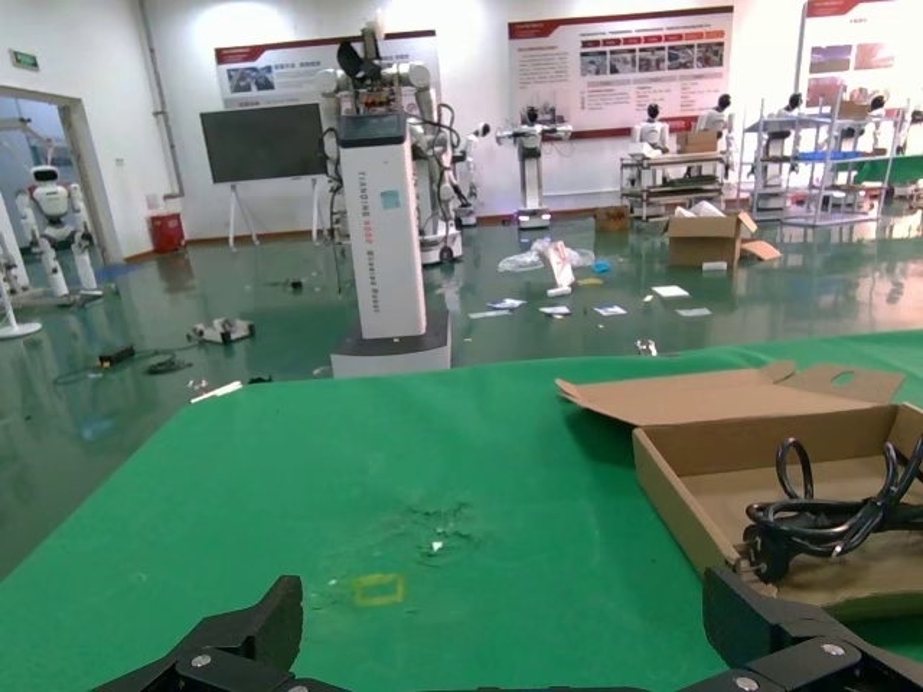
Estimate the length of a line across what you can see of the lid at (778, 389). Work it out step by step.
Real span ≈ 32.4 cm
Edge pixels: (580, 405), (904, 379)
Span in pixels = sqrt((904 - 580)^2 + (405 - 379)^2) = 325 px
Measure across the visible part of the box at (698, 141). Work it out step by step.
Real span ≈ 40.1 cm
Edge pixels: (677, 143), (717, 141)
Span in pixels = sqrt((717 - 677)^2 + (143 - 141)^2) = 40 px
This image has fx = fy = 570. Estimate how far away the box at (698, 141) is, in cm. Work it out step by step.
Distance from the camera = focal length * real span / span in pixels = 570 * 40.1 / 40 = 571.4 cm
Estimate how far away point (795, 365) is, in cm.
70.3
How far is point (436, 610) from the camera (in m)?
0.405
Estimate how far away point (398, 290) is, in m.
2.456
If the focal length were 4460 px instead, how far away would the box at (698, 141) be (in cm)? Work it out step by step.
Distance from the camera = focal length * real span / span in pixels = 4460 * 40.1 / 40 = 4471.1 cm
